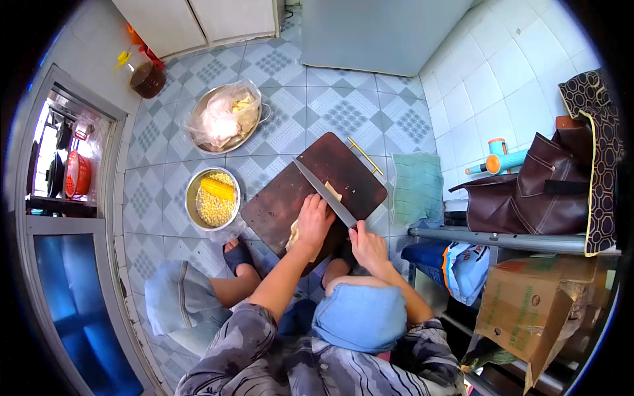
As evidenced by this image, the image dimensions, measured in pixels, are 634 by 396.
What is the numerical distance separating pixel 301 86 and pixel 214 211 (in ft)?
1.99

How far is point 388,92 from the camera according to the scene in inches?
30.35

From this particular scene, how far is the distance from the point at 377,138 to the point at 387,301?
647mm

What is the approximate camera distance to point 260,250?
701 mm

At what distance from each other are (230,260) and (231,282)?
0.468 feet

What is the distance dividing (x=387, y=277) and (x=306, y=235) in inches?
8.29

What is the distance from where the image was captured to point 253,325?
282mm

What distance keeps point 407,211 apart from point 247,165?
0.63 m

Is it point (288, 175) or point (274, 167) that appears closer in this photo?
point (288, 175)

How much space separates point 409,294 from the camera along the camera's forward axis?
0.38m

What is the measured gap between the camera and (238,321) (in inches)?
11.19

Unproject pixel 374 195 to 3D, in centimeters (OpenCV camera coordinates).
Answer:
(15.2, -2.4, 56.6)

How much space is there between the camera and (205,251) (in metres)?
0.67

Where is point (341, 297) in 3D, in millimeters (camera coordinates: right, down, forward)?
(32, 144, 287)

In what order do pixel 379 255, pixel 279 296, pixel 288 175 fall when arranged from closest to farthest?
pixel 279 296 < pixel 379 255 < pixel 288 175

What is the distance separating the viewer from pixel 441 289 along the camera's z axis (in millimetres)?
673

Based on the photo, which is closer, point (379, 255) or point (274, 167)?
point (379, 255)

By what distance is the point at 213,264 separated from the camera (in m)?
0.67

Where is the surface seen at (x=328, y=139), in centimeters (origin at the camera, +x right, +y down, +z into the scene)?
(2.4, -18.6, 56.9)

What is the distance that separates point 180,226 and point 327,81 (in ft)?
2.77

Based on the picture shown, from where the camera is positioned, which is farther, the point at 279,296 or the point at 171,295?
the point at 279,296

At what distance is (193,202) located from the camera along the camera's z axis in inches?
26.22

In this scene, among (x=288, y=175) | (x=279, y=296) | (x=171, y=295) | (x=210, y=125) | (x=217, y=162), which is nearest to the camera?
(x=171, y=295)
